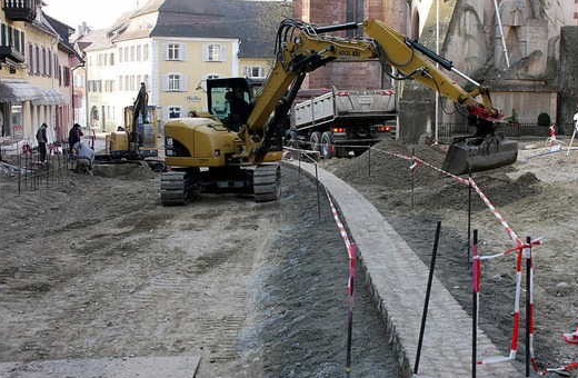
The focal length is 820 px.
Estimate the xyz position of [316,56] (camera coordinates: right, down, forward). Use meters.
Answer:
(0.53, -2.58, 16.05)

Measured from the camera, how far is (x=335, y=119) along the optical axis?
1140 inches

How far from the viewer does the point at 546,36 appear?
3469cm

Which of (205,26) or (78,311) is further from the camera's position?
(205,26)

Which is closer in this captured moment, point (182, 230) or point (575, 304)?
point (575, 304)

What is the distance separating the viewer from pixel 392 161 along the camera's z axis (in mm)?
22267

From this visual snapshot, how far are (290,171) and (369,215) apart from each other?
12.5 metres

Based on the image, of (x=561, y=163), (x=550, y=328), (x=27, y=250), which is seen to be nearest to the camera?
(x=550, y=328)

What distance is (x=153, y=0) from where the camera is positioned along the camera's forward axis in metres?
74.0

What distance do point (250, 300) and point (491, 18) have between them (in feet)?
90.4

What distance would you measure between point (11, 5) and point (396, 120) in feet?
50.2

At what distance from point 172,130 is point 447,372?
13.7 metres

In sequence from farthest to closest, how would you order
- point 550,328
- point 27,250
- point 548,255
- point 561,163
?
point 561,163
point 27,250
point 548,255
point 550,328

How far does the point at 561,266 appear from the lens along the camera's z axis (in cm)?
970

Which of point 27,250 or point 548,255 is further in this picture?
point 27,250

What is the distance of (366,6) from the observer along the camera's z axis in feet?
138

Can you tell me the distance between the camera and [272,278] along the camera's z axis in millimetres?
10827

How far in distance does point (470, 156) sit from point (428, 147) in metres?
10.7

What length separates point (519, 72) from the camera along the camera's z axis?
34077 mm

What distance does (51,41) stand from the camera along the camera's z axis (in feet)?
155

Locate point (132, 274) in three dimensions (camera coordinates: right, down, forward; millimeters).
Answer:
(-2136, 1163, 11249)

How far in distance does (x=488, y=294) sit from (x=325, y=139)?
22084 millimetres

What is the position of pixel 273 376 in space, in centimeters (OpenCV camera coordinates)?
(-12, 154, 675)
